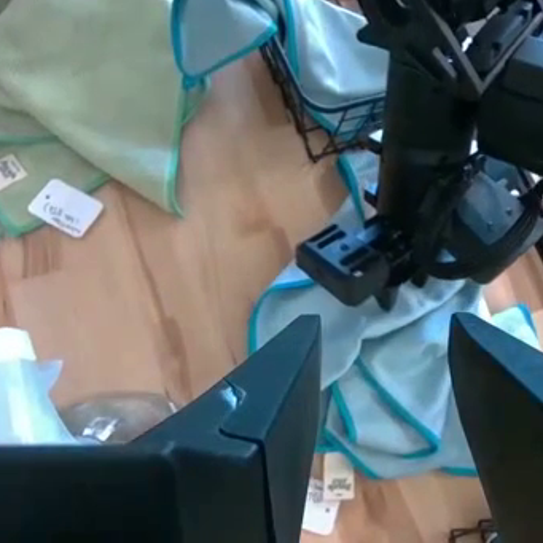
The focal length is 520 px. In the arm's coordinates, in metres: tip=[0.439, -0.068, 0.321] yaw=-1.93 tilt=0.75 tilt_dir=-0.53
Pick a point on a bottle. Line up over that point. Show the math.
Bottle: at (18, 386)
Going straight down, the gripper lands at: (298, 427)
Offset right in the picture ≈ -0.103 m
Offset up in the picture ≈ -0.004 m
Picture right, in the arm's axes = (cos(yaw), sin(yaw)) = (cos(-1.93), sin(-1.93)) = (-0.352, -0.936)
Picture up, in the arm's axes = (-sin(yaw), cos(yaw)) = (0.936, -0.352)
Move = offset right * picture right + offset up * picture up = -0.103 * (-0.352, -0.936) + (-0.004) * (0.936, -0.352) = (0.033, 0.098) m
Target = tip + move = (0.439, -0.068) + (0.033, 0.098) = (0.472, 0.030) m
Distance to move = sqrt(0.033^2 + 0.098^2) = 0.103 m
Lined up to begin with (within 0.02 m)? 0.103 >= 0.02, so no
